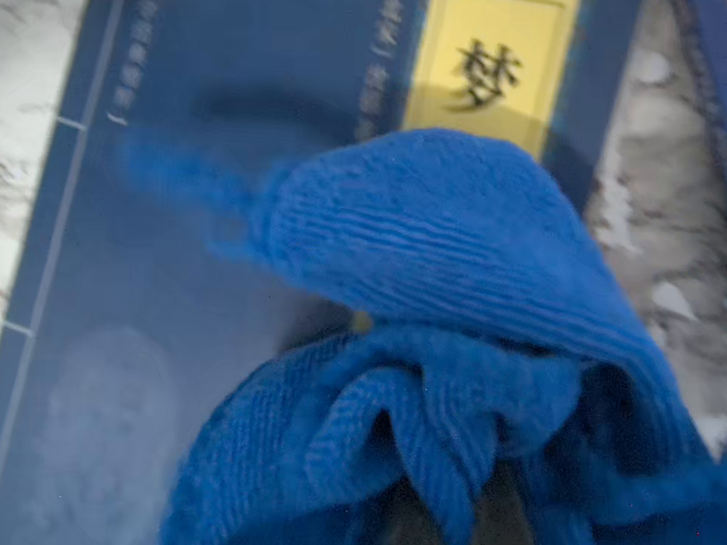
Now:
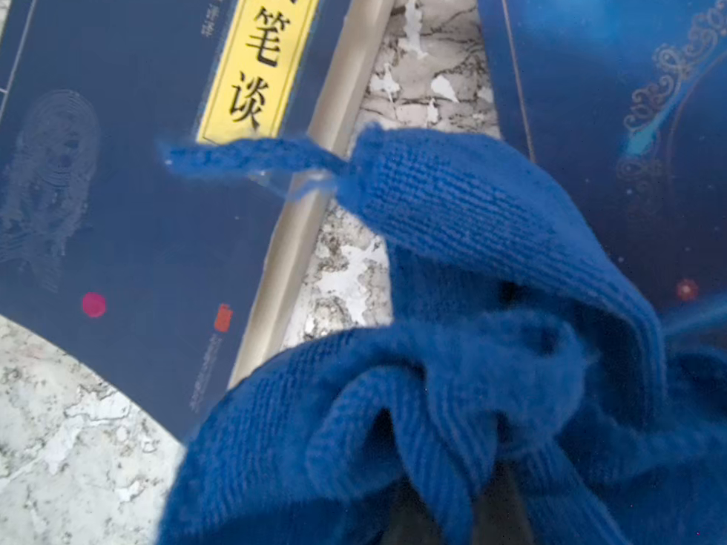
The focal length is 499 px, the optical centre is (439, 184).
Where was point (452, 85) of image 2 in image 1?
[684, 295]
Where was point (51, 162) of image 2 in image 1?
[102, 423]
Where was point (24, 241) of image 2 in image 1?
[69, 538]
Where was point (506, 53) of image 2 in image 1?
out of view
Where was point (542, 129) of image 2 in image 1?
out of view
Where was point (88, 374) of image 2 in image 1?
out of view
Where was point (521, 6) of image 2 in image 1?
out of view
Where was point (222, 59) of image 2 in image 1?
hidden
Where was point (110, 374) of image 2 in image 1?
out of view
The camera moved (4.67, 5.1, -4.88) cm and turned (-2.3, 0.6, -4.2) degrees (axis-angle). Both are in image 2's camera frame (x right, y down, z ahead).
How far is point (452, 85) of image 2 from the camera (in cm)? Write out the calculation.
Same point in image 1: (684, 295)
Lens distortion: small, but non-square pixels can throw off triangulation
Depth ≈ 15.7 cm
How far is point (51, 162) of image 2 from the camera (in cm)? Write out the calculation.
Same point in image 1: (102, 423)
Lens distortion: small, but non-square pixels can throw off triangulation
Depth ≈ 17.3 cm
